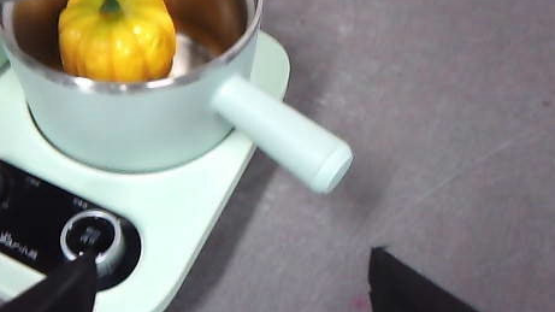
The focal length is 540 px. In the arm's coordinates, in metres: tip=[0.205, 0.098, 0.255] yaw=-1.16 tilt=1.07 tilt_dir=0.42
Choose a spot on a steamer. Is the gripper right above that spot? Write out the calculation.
Steamer: pixel (136, 122)
Where the gripper would land: below the picture
Offset right in the picture ~ -0.054 m
Offset up in the picture ~ 0.142 m
Picture right, in the arm's axes = (cos(yaw), sin(yaw)) = (cos(-1.16), sin(-1.16)) = (0.399, -0.917)
Picture up, in the arm's axes = (-sin(yaw), cos(yaw)) = (0.917, 0.399)
Move = offset right * picture right + offset up * picture up = -0.054 * (0.399, -0.917) + 0.142 * (0.917, 0.399) = (0.109, 0.106) m
New position = tip + move = (0.205, 0.098) + (0.109, 0.106) = (0.314, 0.204) m
Length of the move = sqrt(0.109**2 + 0.106**2) = 0.152 m
Lined up (within 0.02 m)? 0.152 >= 0.02, so no
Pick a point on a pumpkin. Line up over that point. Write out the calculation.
Pumpkin: pixel (117, 33)
Where the gripper would land: below the picture
Offset right in the picture ~ -0.075 m
Offset up in the picture ~ 0.218 m
Picture right, in the arm's axes = (cos(yaw), sin(yaw)) = (cos(-1.16), sin(-1.16)) = (0.399, -0.917)
Picture up, in the arm's axes = (-sin(yaw), cos(yaw)) = (0.917, 0.399)
Move = offset right * picture right + offset up * picture up = -0.075 * (0.399, -0.917) + 0.218 * (0.917, 0.399) = (0.170, 0.156) m
New position = tip + move = (0.205, 0.098) + (0.170, 0.156) = (0.375, 0.254) m
Length of the move = sqrt(0.170**2 + 0.156**2) = 0.231 m
Lined up to begin with (within 0.02 m)? 0.231 >= 0.02, so no
